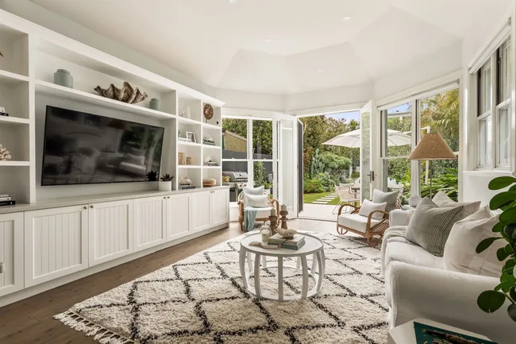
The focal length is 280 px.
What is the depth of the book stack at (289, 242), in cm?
242.6
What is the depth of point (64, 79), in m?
2.887
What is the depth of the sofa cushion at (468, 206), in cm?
225.2
